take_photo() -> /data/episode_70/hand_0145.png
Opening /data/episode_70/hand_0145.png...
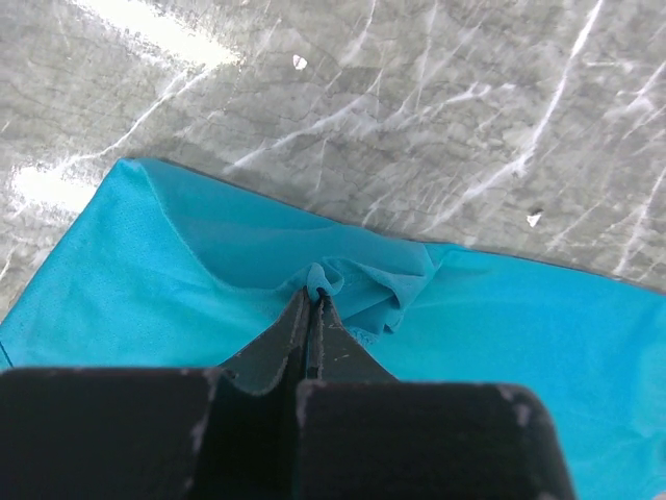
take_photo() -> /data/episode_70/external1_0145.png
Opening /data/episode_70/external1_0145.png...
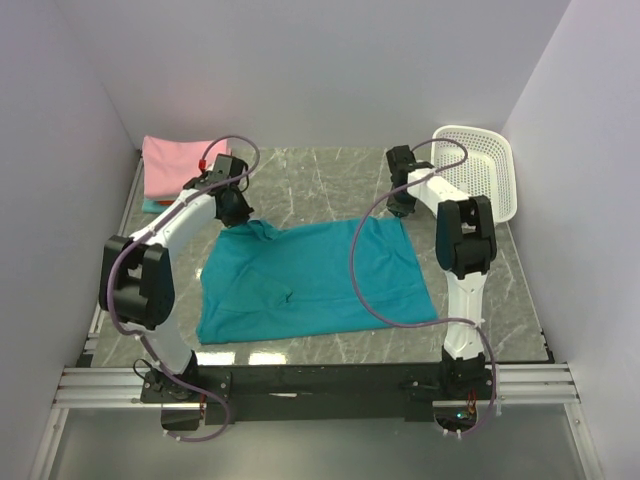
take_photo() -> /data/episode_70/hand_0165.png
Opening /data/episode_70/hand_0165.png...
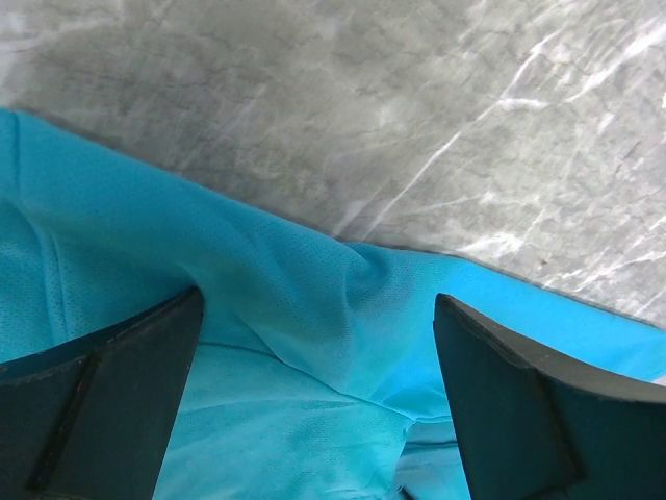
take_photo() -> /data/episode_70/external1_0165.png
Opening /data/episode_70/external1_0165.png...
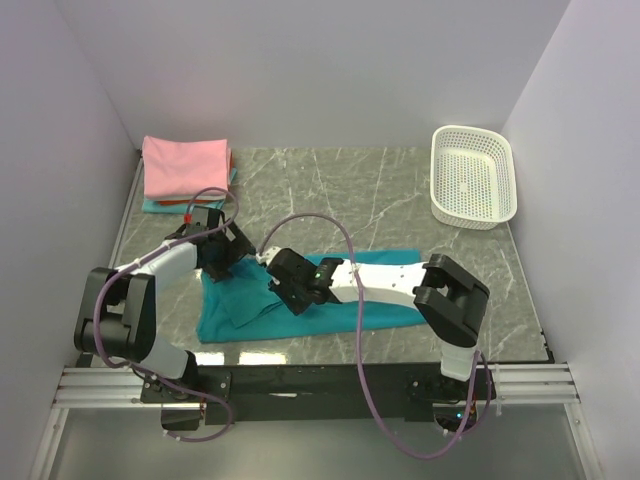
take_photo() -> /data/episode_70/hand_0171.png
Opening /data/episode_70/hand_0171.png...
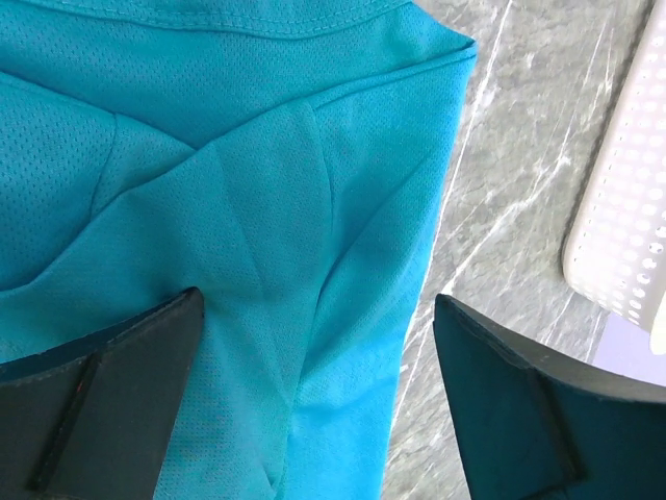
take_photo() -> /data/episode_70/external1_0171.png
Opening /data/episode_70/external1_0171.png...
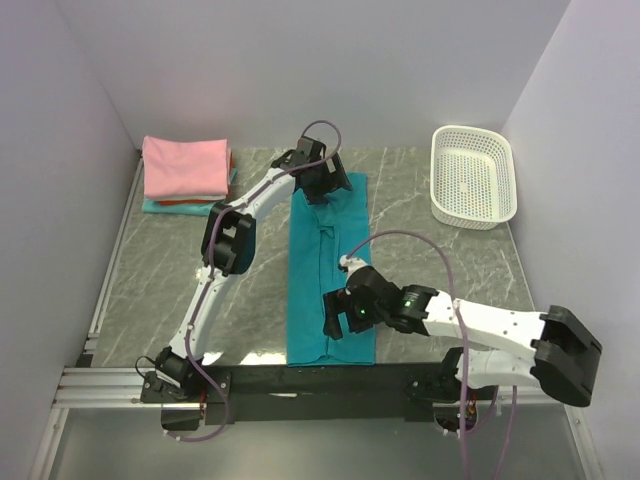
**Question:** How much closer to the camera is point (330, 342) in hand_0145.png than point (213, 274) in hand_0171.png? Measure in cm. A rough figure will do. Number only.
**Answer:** 5

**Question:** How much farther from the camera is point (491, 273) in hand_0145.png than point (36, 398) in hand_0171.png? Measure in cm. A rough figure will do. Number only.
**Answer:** 20

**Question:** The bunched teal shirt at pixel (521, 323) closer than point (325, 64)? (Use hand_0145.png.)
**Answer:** No

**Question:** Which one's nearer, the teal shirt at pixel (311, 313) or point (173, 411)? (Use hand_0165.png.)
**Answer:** point (173, 411)

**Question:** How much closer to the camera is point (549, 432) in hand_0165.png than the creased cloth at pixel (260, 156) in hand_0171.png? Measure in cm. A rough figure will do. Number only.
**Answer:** 7

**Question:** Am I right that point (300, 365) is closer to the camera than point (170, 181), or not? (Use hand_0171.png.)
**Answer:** No

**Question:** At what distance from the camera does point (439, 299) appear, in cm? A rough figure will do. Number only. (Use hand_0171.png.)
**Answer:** 14

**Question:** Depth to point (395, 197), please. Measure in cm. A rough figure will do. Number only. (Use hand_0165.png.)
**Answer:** 17

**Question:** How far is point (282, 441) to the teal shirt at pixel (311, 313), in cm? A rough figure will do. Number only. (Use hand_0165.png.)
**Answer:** 8

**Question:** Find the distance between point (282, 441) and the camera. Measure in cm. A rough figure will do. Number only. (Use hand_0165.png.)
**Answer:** 20

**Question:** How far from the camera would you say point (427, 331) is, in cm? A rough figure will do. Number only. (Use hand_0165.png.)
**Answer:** 20

